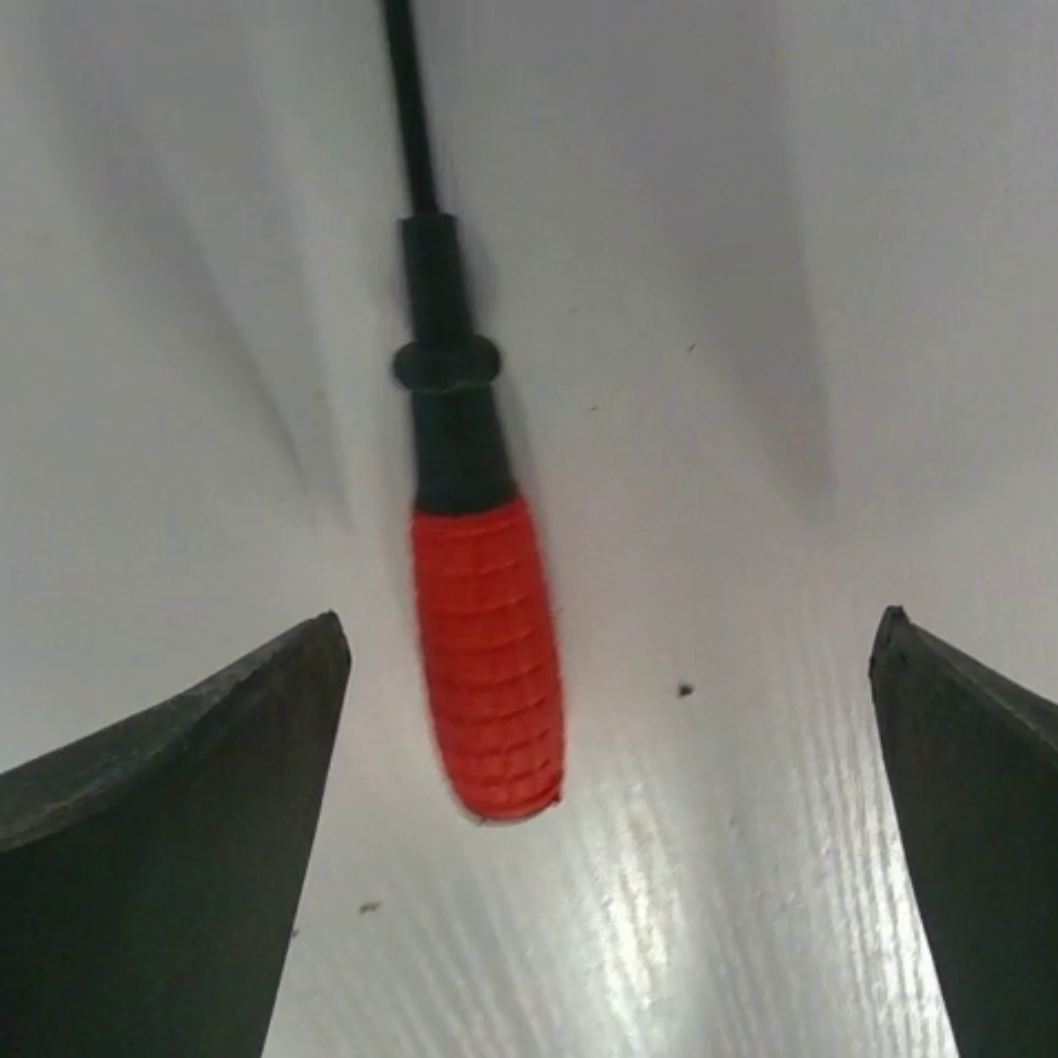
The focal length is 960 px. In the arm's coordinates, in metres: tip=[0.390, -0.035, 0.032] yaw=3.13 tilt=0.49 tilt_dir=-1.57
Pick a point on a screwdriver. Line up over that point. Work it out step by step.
Screwdriver: pixel (482, 597)
Spot straight below the gripper: (609, 579)
Error right in the picture: about -0.019 m
Error up in the picture: about 0.006 m
Picture right, in the arm's axes = (cos(yaw), sin(yaw)) = (cos(3.13), sin(3.13)) = (-1.000, 0.012)
Picture up, in the arm's axes = (-sin(yaw), cos(yaw)) = (-0.012, -1.000)
Move = error right * picture right + error up * picture up = -0.019 * (-1.000, 0.012) + 0.006 * (-0.012, -1.000) = (0.019, -0.006) m
Target = tip + move = (0.390, -0.035) + (0.019, -0.006) = (0.409, -0.041) m
Length of the move = sqrt(0.019^2 + (-0.006)^2) = 0.01992 m
Lined up before moving (within 0.02 m)? 0.01992 < 0.02, so yes
